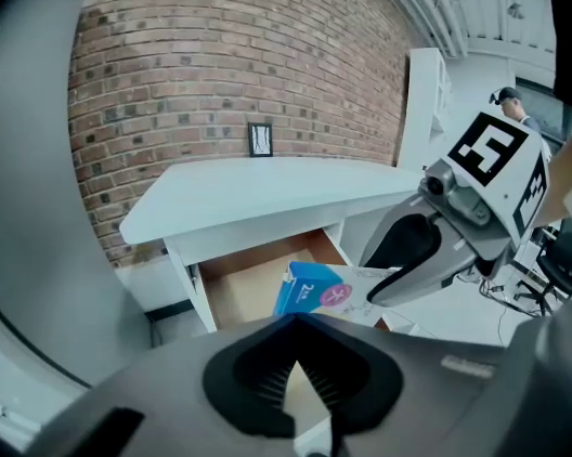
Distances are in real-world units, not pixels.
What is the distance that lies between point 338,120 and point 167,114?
35.14 inches

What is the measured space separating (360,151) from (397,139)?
631mm

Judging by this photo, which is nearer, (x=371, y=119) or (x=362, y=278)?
(x=362, y=278)

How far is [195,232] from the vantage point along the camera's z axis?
19.7 centimetres

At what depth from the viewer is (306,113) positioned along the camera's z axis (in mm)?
759

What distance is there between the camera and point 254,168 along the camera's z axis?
41.0cm

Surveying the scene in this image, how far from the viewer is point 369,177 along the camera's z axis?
41.2 cm

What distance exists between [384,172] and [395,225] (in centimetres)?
53.8

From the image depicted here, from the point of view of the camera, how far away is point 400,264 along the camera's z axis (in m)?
0.17

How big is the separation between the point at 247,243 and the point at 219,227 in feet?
0.17

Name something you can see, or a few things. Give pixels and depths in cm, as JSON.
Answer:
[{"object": "box", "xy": [313, 285], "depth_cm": 12.3}]

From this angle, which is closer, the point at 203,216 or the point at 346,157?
the point at 203,216

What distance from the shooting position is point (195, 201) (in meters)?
0.17

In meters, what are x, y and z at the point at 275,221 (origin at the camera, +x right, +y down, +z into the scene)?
(-0.016, -0.011, 0.253)

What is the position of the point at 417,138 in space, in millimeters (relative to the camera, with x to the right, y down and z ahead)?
(1157, -821, 1115)

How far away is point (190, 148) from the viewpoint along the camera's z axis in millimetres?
573

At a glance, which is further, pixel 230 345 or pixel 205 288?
pixel 205 288

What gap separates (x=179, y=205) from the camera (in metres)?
0.16
